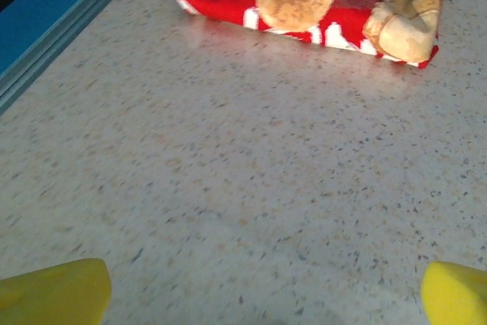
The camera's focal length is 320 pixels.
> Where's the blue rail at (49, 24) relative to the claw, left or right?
left
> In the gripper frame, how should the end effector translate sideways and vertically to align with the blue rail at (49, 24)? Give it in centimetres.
left by 18.6; up by 5.6
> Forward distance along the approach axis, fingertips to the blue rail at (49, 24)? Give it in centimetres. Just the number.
22.1
